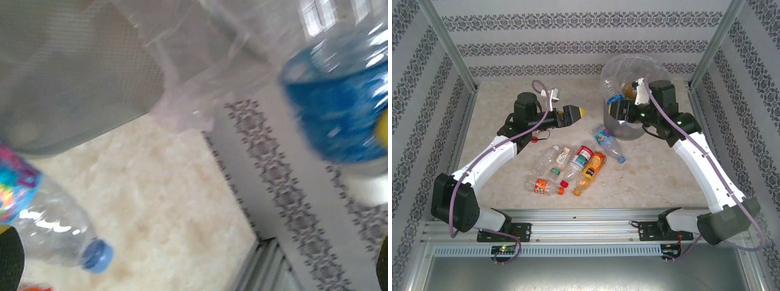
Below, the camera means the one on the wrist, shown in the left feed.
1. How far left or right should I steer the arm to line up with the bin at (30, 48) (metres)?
Laterally, the bin at (30, 48) lies away from the gripper tips by 0.125 metres to the left.
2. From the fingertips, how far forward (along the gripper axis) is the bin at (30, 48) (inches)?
Along the gripper's pointing direction, the bin at (30, 48) lies ahead of the fingertips by 7.4 inches.
